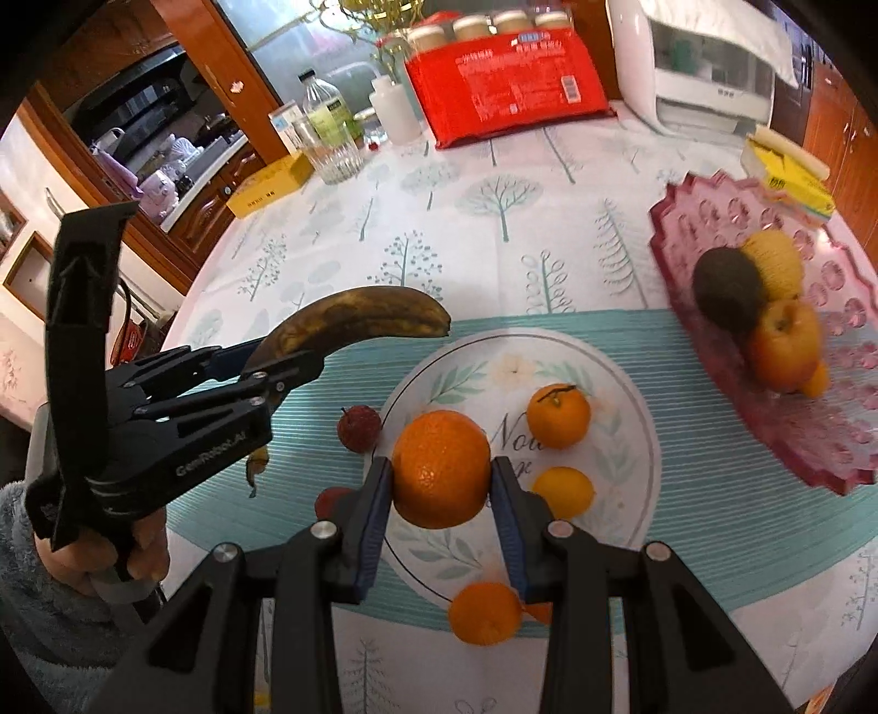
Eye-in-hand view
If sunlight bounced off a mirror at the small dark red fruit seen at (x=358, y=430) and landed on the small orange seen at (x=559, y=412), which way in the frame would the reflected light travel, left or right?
right
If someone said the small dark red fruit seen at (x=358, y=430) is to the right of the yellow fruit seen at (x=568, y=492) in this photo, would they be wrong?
yes
